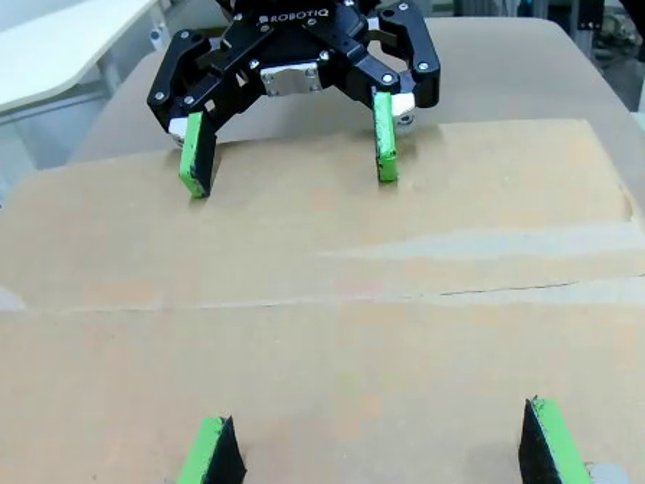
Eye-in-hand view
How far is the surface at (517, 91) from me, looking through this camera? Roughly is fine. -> 50 centimeters
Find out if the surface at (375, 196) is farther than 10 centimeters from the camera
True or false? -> true
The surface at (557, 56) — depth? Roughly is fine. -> 55 centimeters
